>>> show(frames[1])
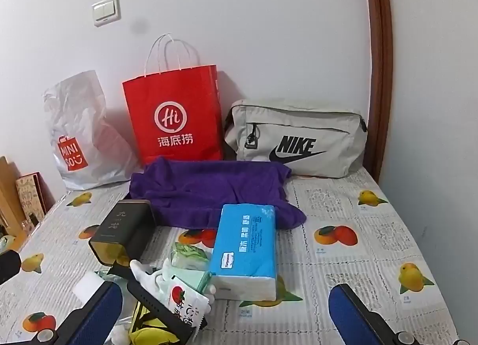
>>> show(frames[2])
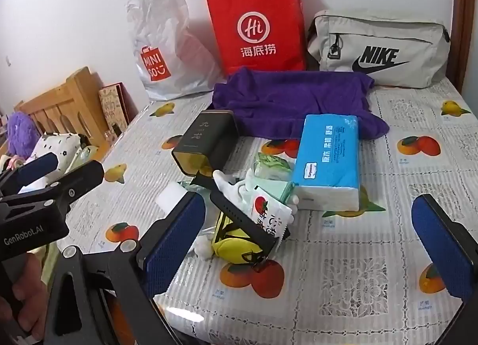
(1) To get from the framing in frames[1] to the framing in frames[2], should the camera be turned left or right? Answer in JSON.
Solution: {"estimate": "left"}
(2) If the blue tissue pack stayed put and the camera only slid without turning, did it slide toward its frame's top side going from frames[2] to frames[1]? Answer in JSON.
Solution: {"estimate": "yes"}
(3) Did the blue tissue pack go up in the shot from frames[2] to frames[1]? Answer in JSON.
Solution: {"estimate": "no"}
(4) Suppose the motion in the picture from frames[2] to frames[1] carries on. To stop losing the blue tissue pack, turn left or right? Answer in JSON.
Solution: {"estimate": "left"}
